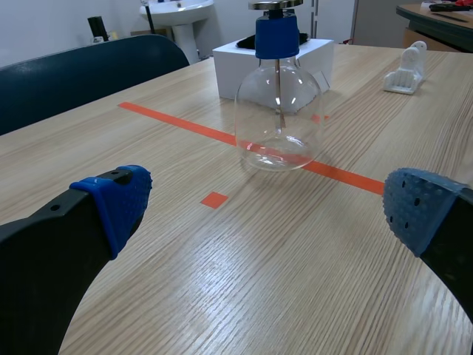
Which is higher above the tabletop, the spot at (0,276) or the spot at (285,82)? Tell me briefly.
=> The one that's higher is the spot at (0,276).
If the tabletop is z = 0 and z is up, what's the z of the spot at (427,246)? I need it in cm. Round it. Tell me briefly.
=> Relative to the tabletop, the height of the spot at (427,246) is 11 centimetres.
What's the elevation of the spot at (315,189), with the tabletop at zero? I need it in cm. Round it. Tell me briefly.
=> The spot at (315,189) is 0 centimetres above the tabletop.
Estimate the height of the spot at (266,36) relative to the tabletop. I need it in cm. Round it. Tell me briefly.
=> Relative to the tabletop, the height of the spot at (266,36) is 13 centimetres.
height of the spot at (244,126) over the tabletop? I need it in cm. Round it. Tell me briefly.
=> The spot at (244,126) is 6 centimetres above the tabletop.
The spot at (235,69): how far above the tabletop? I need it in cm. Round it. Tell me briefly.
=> The spot at (235,69) is 5 centimetres above the tabletop.
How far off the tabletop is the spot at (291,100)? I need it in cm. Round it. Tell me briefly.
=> Relative to the tabletop, the height of the spot at (291,100) is 8 centimetres.
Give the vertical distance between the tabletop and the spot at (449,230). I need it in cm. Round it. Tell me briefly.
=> Relative to the tabletop, the height of the spot at (449,230) is 12 centimetres.
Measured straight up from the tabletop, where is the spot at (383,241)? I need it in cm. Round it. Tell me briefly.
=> Measured up from the tabletop, the spot at (383,241) is at 0 centimetres.
